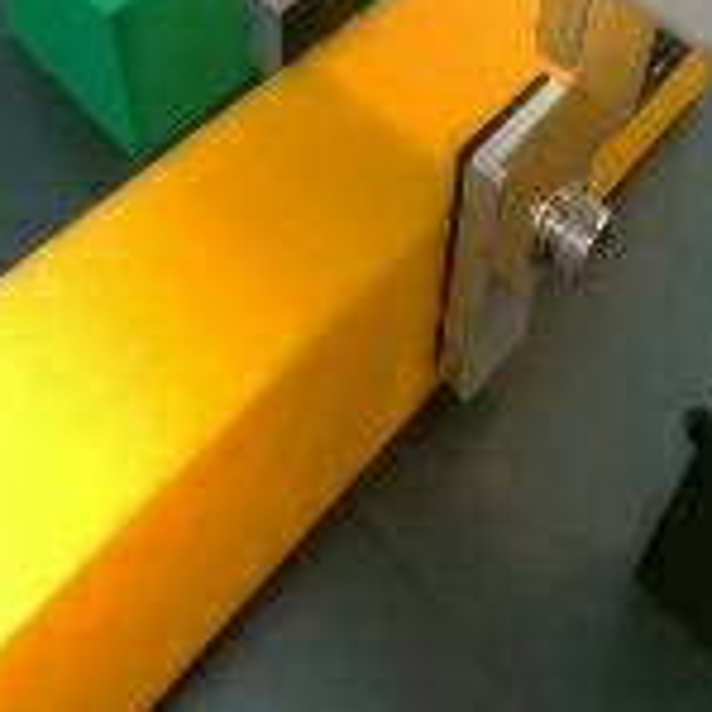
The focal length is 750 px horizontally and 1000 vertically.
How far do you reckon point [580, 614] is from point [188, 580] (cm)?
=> Point [580, 614] and point [188, 580] are 6.8 centimeters apart.
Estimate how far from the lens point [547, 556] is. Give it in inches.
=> Point [547, 556] sits 5.3 inches from the camera.
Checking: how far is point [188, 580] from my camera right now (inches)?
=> In camera coordinates, point [188, 580] has a depth of 4.1 inches.
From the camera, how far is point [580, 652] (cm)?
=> From the lens, point [580, 652] is about 12.5 centimeters away.
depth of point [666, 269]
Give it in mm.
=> Along the camera's viewing axis, point [666, 269] is 170 millimeters out.
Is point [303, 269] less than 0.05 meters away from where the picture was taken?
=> No.
